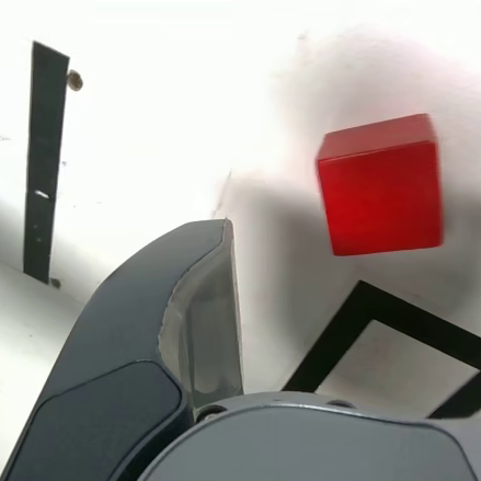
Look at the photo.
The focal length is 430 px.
which way does the narrow black strip need to move to get to the red cube seen at column 381, row 183? left or right?

right

Measured from the camera, is the red cube seen at column 381, row 183 closer or farther than the narrow black strip?

closer

In terms of width, is the red cube seen at column 381, row 183 smaller than 20 millimetres? (yes/no)

No

